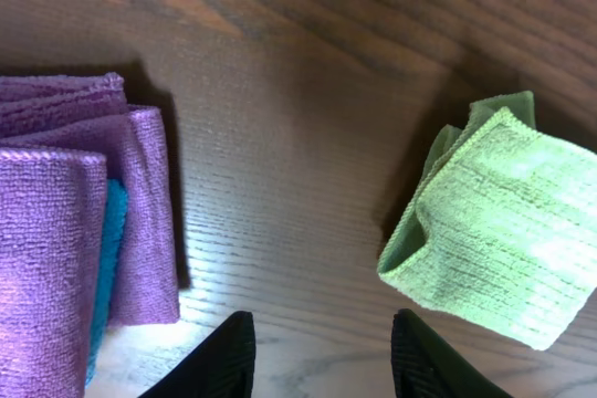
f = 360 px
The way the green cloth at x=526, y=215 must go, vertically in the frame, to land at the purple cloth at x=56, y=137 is up.
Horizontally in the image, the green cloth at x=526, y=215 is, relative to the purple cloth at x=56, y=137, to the right.
